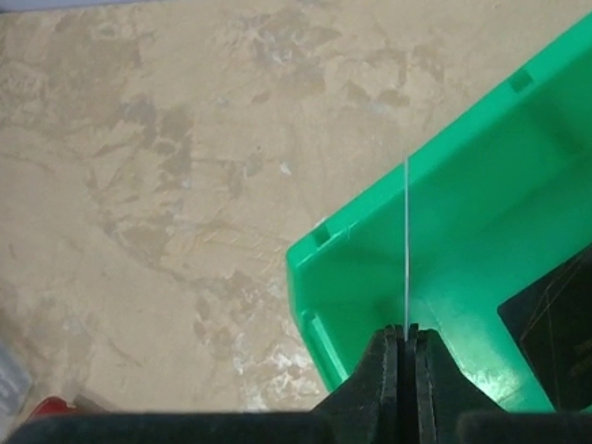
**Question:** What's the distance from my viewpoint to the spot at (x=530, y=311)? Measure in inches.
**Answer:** ~9.4 in

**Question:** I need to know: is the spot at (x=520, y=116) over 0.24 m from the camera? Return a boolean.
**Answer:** false

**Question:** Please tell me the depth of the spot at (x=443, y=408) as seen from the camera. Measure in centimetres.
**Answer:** ~8.6 cm

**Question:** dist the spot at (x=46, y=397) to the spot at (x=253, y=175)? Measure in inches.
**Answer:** ~7.6 in

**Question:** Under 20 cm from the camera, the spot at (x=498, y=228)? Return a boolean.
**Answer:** false

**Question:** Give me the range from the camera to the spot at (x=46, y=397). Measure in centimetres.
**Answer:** ~40.5 cm

